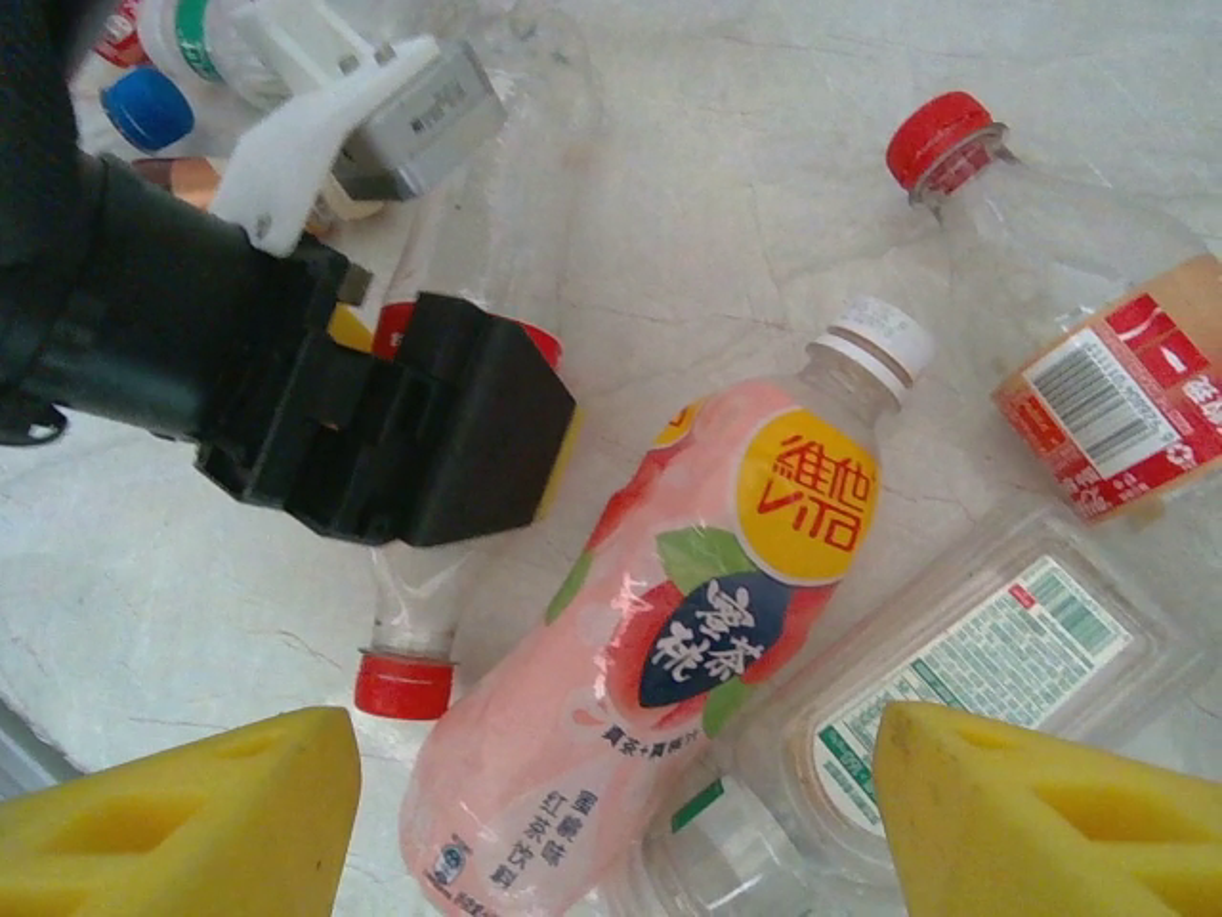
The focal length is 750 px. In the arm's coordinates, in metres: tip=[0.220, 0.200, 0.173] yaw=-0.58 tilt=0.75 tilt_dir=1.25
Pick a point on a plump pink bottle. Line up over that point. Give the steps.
Plump pink bottle: pixel (707, 633)
Spot straight below the gripper: (713, 698)
Offset right in the picture ≈ 0.001 m
Offset up in the picture ≈ 0.017 m
Picture right, in the arm's axes = (cos(yaw), sin(yaw)) = (cos(-0.58), sin(-0.58)) = (0.836, -0.548)
Picture up, in the arm's axes = (-sin(yaw), cos(yaw)) = (0.548, 0.836)
Move = offset right × picture right + offset up × picture up = 0.001 × (0.836, -0.548) + 0.017 × (0.548, 0.836) = (0.010, 0.014) m
Target = tip + move = (0.220, 0.200) + (0.010, 0.014) = (0.230, 0.214) m
Length of the move = √(0.010² + 0.014²) = 0.017 m
Lined up before moving (within 0.02 m)? 0.017 < 0.02, so yes
